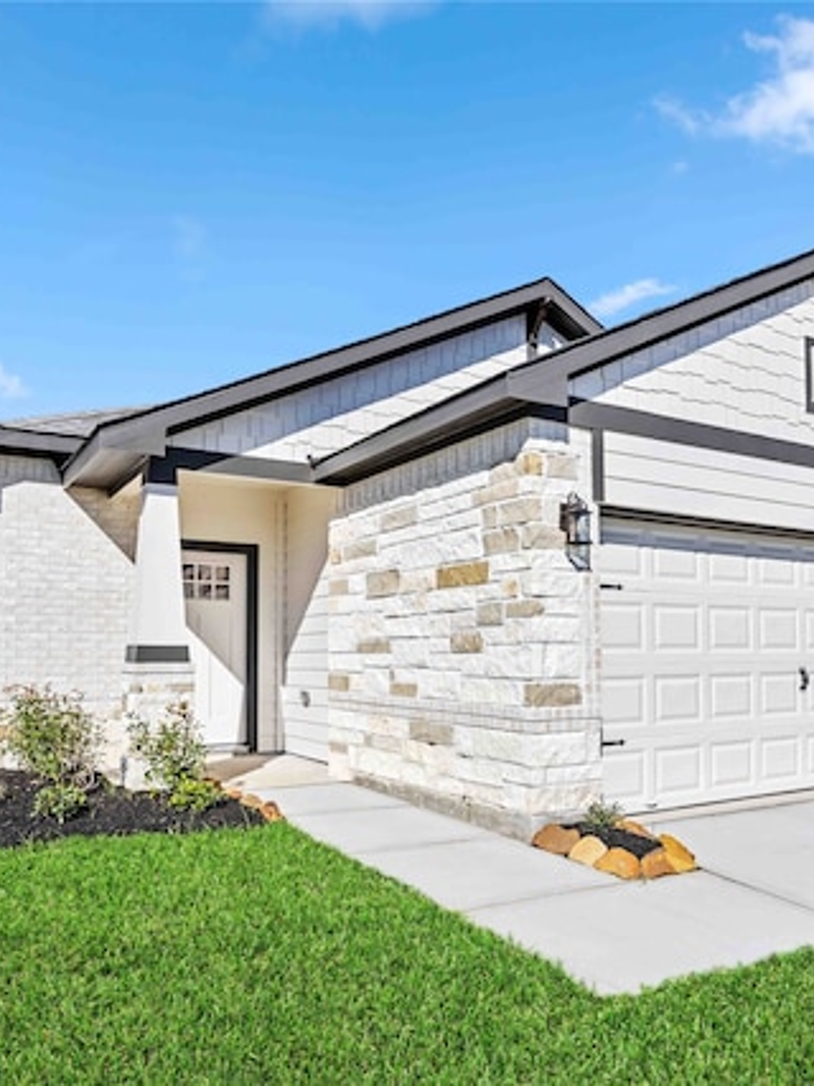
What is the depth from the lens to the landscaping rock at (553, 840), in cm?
630.9
